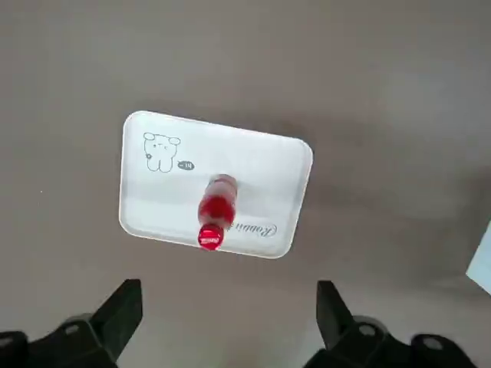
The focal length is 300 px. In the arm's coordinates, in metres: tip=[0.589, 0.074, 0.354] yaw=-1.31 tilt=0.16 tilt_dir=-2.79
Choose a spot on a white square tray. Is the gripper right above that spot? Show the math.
White square tray: at (146, 200)
Spot straight below the gripper: (242, 158)
Gap right in the image ~ -0.169 m
Gap up in the image ~ -0.073 m
Image right, in the arm's axes = (cos(yaw), sin(yaw)) = (cos(-1.31), sin(-1.31)) = (0.258, -0.966)
Image up, in the arm's axes = (-sin(yaw), cos(yaw)) = (0.966, 0.258)
Move = gap right * image right + gap up * image up = -0.169 * (0.258, -0.966) + (-0.073) * (0.966, 0.258) = (-0.114, 0.144) m
Goal = tip + move = (0.589, 0.074) + (-0.114, 0.144) = (0.475, 0.218) m
Length of the move = sqrt((-0.114)**2 + 0.144**2) = 0.184 m
Lined up (within 0.02 m)? 0.184 >= 0.02, so no
